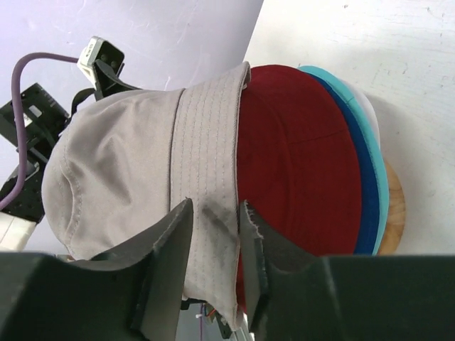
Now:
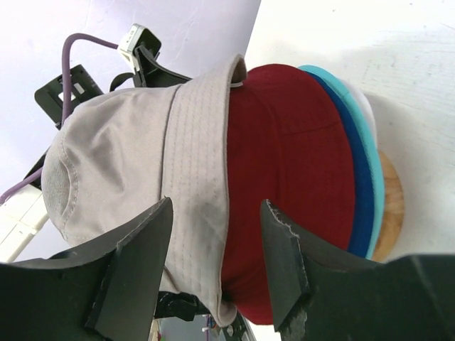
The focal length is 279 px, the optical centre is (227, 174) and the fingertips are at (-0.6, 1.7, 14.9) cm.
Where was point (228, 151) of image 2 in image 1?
[236, 162]
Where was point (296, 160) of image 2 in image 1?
[303, 171]
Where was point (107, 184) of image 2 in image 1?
[113, 196]
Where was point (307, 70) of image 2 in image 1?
[311, 73]
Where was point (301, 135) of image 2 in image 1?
[308, 143]
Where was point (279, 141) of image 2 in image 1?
[287, 150]
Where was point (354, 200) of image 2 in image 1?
[360, 208]
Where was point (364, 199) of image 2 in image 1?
[370, 208]
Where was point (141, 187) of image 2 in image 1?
[149, 201]
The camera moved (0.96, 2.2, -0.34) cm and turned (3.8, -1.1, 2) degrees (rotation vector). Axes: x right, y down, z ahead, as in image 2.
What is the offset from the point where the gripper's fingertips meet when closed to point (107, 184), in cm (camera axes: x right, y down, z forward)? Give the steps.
Same point in image 1: (113, 196)
Lens distortion: small
Without the rotation = (113, 196) rotated by (-3.8, 1.1, -2) degrees = (119, 218)
Disparity in y = 218 − 184 = 34 px
Pixels from centre = 218 − 174 = 44 px
Depth = (focal length × move down − pixels from centre × move ahead) / disparity = (279 × 2.2 − 44 × (-0.34)) / 34 = (613.8 − (-14.96)) / 34 = 628.76 / 34 = 18.5 cm
Right of the camera = (x − centre x) × depth / focal length = (107 − 227) × 18.5 / 279 = -8.0 cm
Down from the camera = (y − centre y) × depth / focal length = (184 − 174) × 18.5 / 279 = 0.7 cm
From the fingertips = (right, down, depth) − fingertips = (-8.0, 0.7, 18.5) − (-0.6, 1.7, 14.9) = (-7.4, -1.0, 3.6) cm
Is that point where the fingertips would close? no
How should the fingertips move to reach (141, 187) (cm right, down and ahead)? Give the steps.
Same point in image 1: (149, 201)
Lens distortion: small
Without the rotation = (149, 201) rotated by (-3.8, 1.1, -2) degrees = (155, 222)
Disparity in y = 222 − 187 = 35 px
Pixels from centre = 222 − 174 = 48 px
Depth = (focal length × move down − pixels from centre × move ahead) / disparity = (279 × 2.2 − 48 × (-0.34)) / 35 = (613.8 − (-16.32)) / 35 = 630.12 / 35 = 18.0 cm
Right of the camera = (x − centre x) × depth / focal length = (141 − 227) × 18.0 / 279 = -5.5 cm
Down from the camera = (y − centre y) × depth / focal length = (187 − 174) × 18.0 / 279 = 0.8 cm
From the fingertips = (right, down, depth) − fingertips = (-5.5, 0.8, 18.0) − (-0.6, 1.7, 14.9) = (-4.9, -0.9, 3.1) cm
Is that point where the fingertips would close? no
